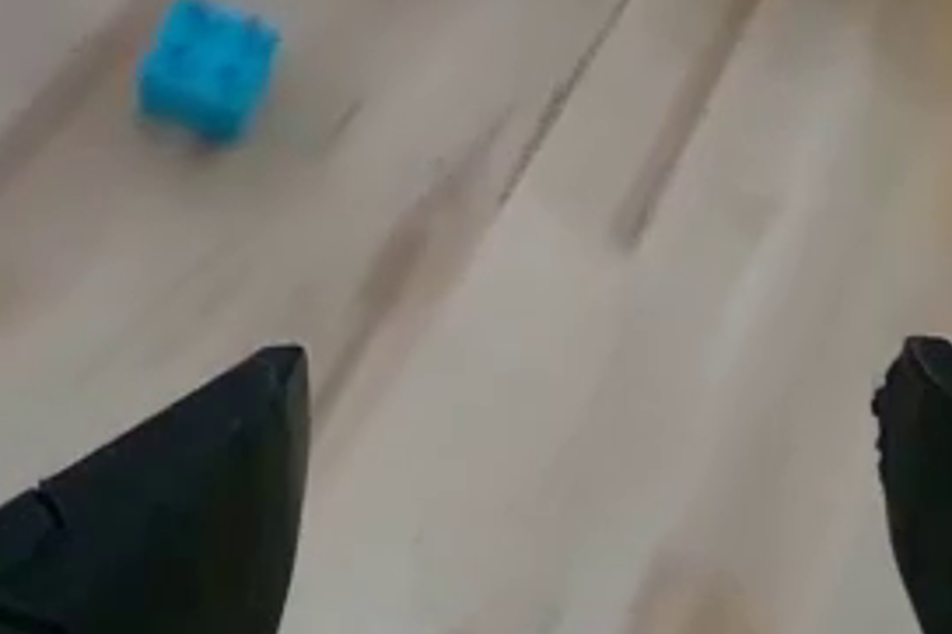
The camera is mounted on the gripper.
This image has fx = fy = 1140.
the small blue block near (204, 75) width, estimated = 0.033 m.
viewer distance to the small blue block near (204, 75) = 0.325 m.
